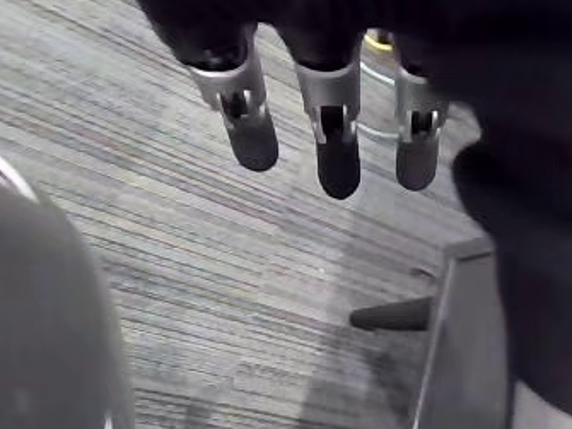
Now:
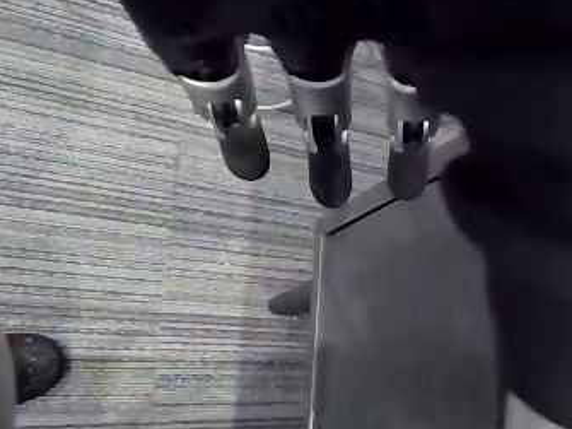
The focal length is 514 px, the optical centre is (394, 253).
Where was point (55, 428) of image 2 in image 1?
[141, 391]
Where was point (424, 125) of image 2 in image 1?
on the gripper
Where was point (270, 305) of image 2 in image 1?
[351, 316]
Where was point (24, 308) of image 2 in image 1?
[141, 273]
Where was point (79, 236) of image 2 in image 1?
[200, 218]
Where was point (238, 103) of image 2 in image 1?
on the gripper
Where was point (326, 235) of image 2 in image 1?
[454, 259]
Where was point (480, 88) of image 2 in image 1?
on the gripper
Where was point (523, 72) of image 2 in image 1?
on the gripper
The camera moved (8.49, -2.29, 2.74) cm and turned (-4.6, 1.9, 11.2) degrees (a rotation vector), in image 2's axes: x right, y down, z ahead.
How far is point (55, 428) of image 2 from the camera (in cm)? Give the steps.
Match in image 1: (141, 391)
Lens distortion: small
Without the rotation = (141, 391) rotated by (4.6, -1.9, -11.2) degrees = (153, 397)
Parallax in x = 153 - 55 = 98 px
Pixels from centre = 153 - 394 = -241 px
Depth = (focal length × move right - pixels from centre × move ahead) / parallax = (514 × 8.49 - (-241) × 2.74) / 98 = (4363.86 - (-660.34)) / 98 = 5024.2 / 98 = 51.3 cm
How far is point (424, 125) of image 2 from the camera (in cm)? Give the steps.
Match in image 1: it moves with the camera, so can't triangulate
Depth ≈ 15.6 cm
